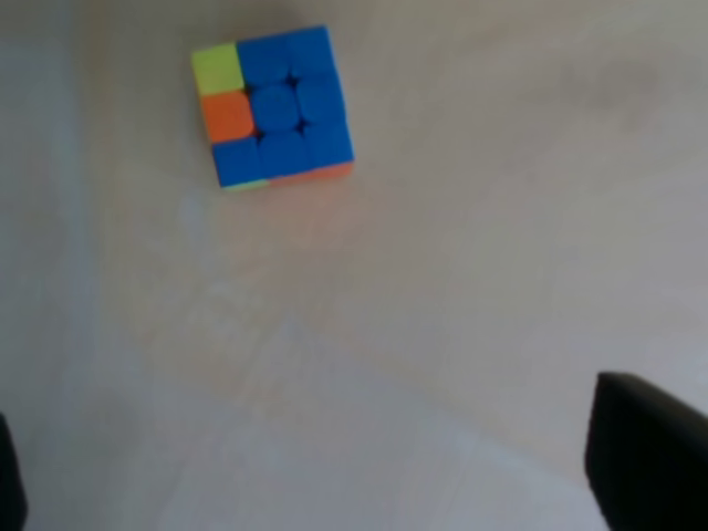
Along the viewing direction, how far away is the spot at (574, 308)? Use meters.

0.345 meters

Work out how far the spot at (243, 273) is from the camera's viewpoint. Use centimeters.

33.4 centimeters

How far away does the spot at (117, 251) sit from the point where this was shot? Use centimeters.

33.0 centimeters

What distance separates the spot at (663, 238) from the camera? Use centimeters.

34.5 centimeters

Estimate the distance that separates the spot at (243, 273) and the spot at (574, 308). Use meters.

0.167 meters

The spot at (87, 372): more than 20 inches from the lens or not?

nope

